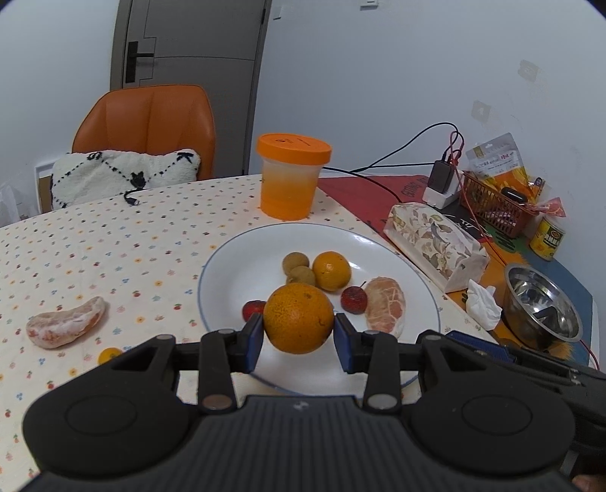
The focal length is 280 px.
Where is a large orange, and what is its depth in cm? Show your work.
Location: (297, 313)
Opposite edges: (298, 283), (298, 354)
Size in pixels = 354 - 283 = 71 px
Actual size ≈ 3.7 cm
Depth = focal length · actual size / size in pixels = 280 · 3.7 / 71 = 14.6 cm
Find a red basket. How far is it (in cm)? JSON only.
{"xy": [493, 207], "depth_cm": 53.6}
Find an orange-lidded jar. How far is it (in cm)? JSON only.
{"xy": [293, 159], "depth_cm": 33.5}
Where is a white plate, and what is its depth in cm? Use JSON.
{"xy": [242, 270], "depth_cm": 26.0}
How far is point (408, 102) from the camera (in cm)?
78.0
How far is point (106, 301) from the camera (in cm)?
21.8
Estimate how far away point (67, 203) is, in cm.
56.0
